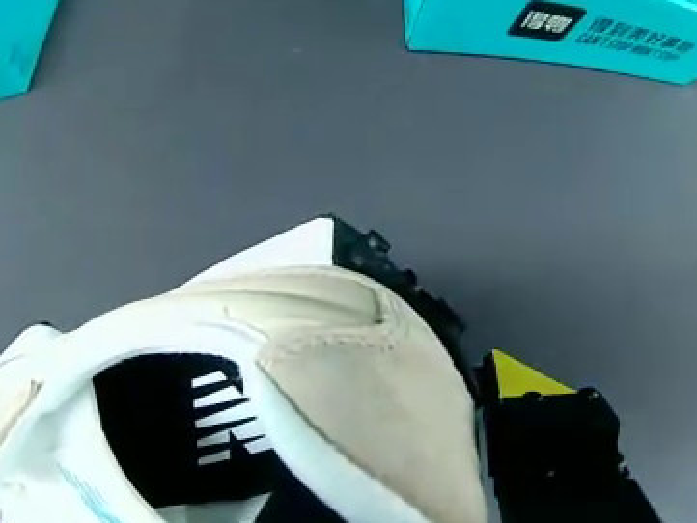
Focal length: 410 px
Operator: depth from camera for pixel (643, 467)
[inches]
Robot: About 12.6 in
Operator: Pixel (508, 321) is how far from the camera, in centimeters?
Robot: About 32.4 cm
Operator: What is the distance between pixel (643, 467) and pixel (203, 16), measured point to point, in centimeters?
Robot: About 65.9 cm
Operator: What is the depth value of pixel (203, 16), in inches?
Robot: About 13.0 in
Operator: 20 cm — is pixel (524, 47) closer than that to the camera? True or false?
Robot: False
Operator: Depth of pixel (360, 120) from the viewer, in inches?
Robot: About 12.9 in
